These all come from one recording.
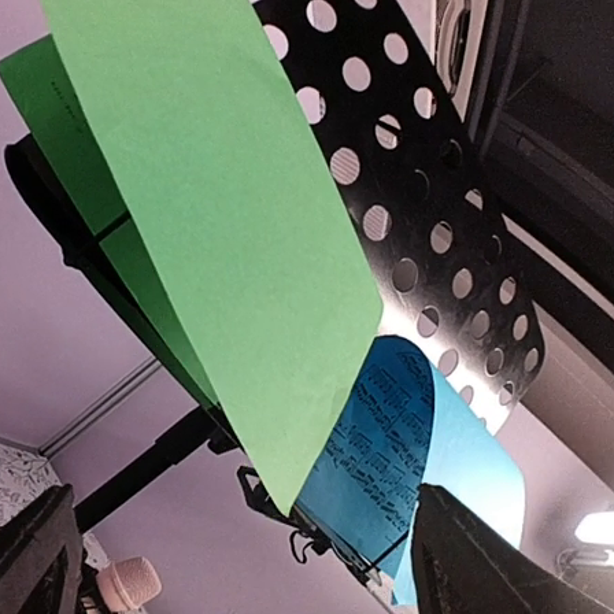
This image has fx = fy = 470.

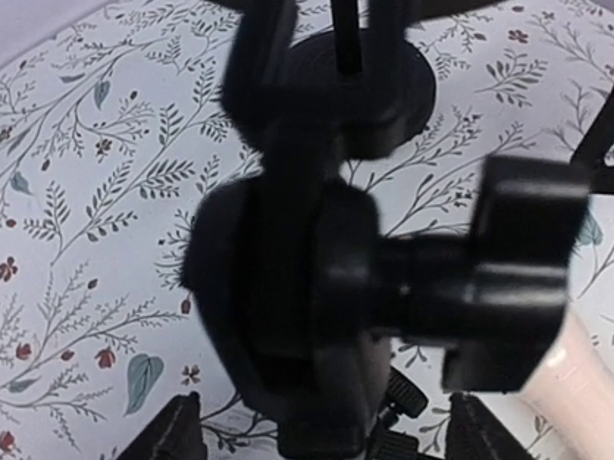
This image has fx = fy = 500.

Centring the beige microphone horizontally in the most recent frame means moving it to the left.
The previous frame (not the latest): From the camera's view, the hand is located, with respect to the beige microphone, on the right.
